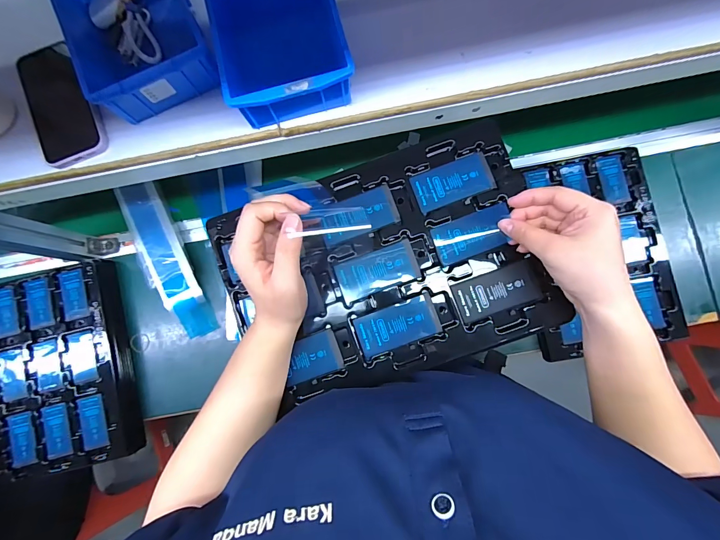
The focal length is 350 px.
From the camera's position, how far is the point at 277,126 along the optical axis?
0.408 m

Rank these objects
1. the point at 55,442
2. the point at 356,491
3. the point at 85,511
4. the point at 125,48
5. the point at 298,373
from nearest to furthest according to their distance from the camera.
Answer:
the point at 356,491, the point at 298,373, the point at 125,48, the point at 55,442, the point at 85,511

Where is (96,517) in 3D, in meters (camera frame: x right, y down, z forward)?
(-0.652, 0.611, 0.861)

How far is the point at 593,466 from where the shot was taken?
204 mm

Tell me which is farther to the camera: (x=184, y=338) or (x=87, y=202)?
(x=87, y=202)

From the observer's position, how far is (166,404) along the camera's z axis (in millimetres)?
610

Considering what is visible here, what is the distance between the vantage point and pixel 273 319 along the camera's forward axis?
0.304 metres

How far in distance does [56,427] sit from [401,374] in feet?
2.016

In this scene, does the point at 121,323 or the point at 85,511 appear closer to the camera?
the point at 121,323

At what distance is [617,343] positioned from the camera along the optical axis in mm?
295

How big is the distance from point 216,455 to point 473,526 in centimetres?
23.0

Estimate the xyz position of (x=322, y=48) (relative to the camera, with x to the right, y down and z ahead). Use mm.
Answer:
(-50, -289, 455)

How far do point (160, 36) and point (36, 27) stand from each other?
0.578ft

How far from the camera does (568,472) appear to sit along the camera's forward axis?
0.646ft

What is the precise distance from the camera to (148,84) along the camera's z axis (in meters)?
0.372

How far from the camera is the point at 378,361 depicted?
0.358m

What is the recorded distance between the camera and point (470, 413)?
235 mm

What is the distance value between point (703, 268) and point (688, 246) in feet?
0.135

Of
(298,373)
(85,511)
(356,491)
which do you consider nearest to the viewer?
(356,491)

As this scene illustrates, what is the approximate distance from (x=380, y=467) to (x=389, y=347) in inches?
6.35

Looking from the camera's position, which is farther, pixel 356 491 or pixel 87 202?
pixel 87 202

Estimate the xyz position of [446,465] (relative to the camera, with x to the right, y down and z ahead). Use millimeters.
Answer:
(50, 113, 202)

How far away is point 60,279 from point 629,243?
0.973m
